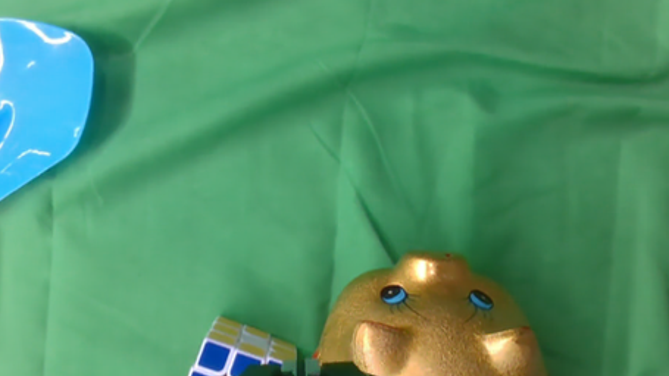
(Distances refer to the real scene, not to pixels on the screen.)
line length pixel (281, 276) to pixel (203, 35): 0.161 metres
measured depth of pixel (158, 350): 0.418 metres
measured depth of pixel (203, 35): 0.420 metres
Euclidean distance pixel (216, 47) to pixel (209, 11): 0.024 metres
